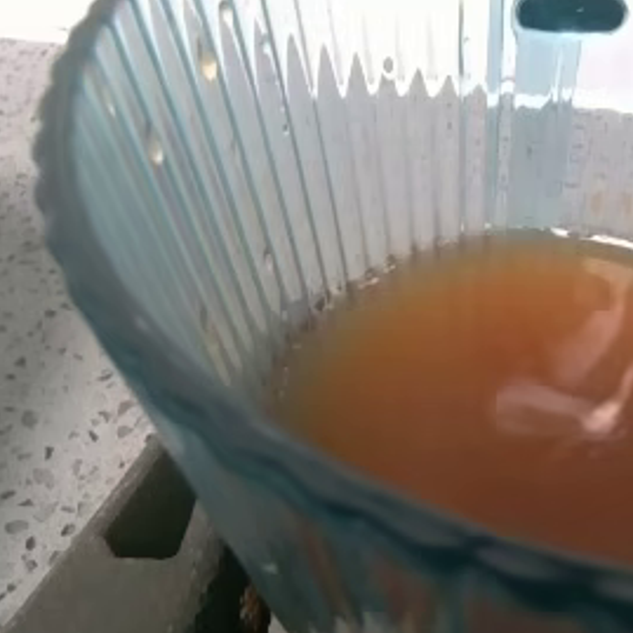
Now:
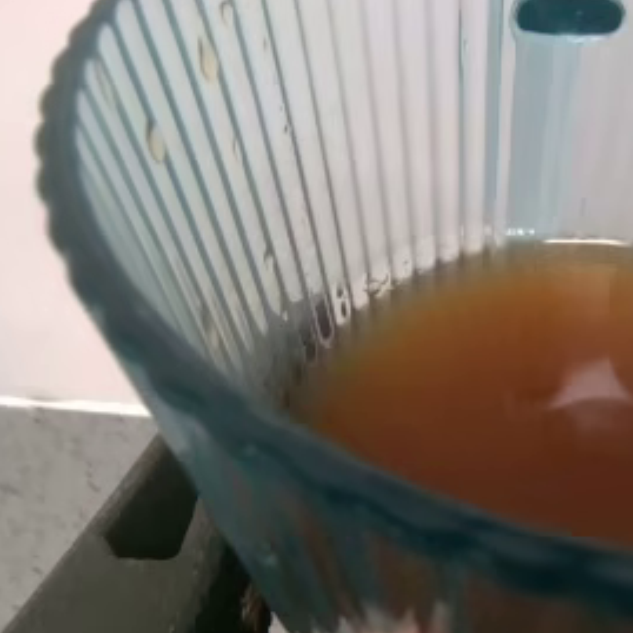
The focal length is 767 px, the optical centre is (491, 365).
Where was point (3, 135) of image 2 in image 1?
out of view
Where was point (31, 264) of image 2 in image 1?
out of view
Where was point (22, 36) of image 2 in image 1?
out of view
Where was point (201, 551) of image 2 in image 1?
on the gripper
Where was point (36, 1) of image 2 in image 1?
out of view
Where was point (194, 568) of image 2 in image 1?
on the gripper
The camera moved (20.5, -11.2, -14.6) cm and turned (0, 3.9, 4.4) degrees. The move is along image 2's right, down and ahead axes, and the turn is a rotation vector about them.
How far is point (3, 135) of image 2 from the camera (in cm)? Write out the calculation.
Match in image 1: out of view, so can't triangulate
Depth ≈ 26.9 cm
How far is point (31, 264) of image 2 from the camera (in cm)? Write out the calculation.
Match in image 1: out of view, so can't triangulate
Depth ≈ 31.5 cm
